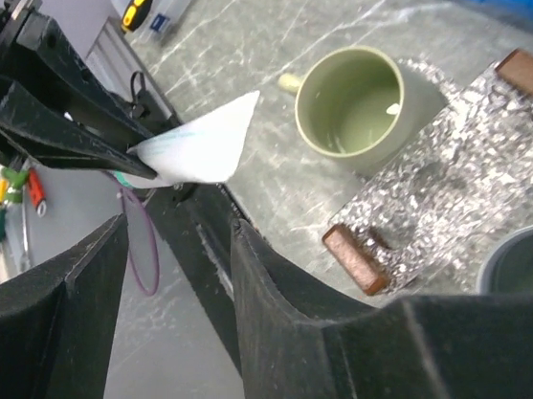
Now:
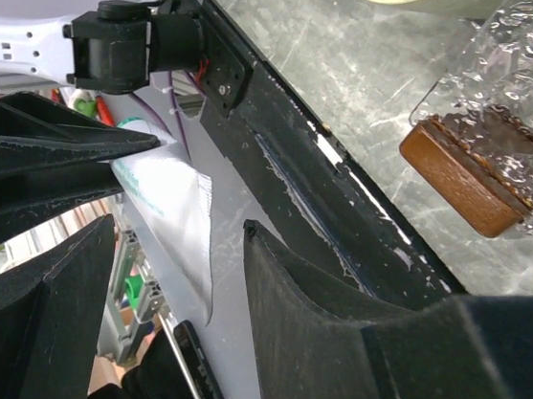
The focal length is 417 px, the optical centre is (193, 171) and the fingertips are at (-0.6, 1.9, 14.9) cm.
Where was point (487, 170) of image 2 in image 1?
[369, 256]
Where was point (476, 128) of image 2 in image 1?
[364, 234]
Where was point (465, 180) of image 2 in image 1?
[357, 260]
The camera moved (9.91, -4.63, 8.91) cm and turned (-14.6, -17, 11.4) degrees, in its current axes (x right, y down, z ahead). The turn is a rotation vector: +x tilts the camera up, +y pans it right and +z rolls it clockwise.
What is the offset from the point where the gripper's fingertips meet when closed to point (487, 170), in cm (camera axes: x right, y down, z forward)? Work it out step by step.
In image 1: (369, 256)
Lens distortion: small
Without the rotation = (369, 256) rotated by (14.6, 17, -11.4) degrees = (544, 97)
Shift in y = 97 - 170 = -73 px
Pixels from centre = 97 - 171 = -74 px
Depth = (focal length * move down - pixels from centre * move ahead) / shift = (417 * (-4.63) - (-74) * 8.91) / (-73) = (-1930.71 - (-659.34)) / (-73) = -1271.37 / (-73) = 17.4 cm
Right of the camera ≈ 12.5 cm
Down from the camera ≈ 0.0 cm
From the fingertips = (right, down, depth) - fingertips = (12.5, 0.0, 17.4) - (-0.6, 1.9, 14.9) = (13.1, -1.9, 2.5) cm
Would closing now pinch that exact spot? no
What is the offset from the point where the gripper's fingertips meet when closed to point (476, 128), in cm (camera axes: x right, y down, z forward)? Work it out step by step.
In image 1: (364, 234)
Lens distortion: small
Without the rotation = (364, 234) rotated by (14.6, 17, -11.4) degrees = (535, 72)
Shift in x = 535 - 476 = 59 px
Pixels from centre = 535 - 193 = 342 px
Depth = (focal length * move right - pixels from centre * move ahead) / shift = (417 * 9.91 - 342 * 8.91) / 59 = (4132.47 - 3047.22) / 59 = 1085.25 / 59 = 18.4 cm
Right of the camera ≈ 12.7 cm
Down from the camera ≈ -1.9 cm
From the fingertips = (right, down, depth) - fingertips = (12.7, -1.9, 18.4) - (-0.6, 1.9, 14.9) = (13.3, -3.8, 3.5) cm
Would closing now pinch that exact spot? no
